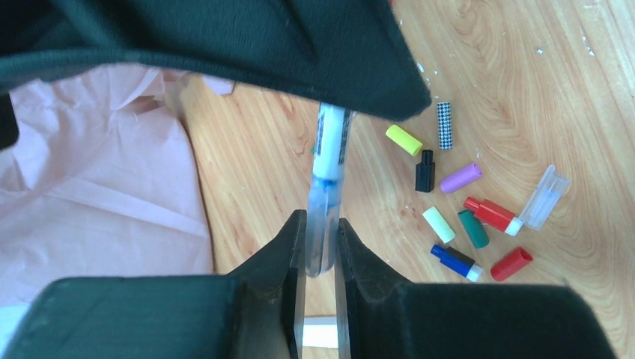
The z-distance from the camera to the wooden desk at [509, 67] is 21.3 cm.
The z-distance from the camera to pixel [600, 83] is 18.6 cm.
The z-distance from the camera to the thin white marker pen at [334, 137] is 10.5 cm.
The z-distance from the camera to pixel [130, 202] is 46.5 cm.
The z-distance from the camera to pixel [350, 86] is 9.1 cm.
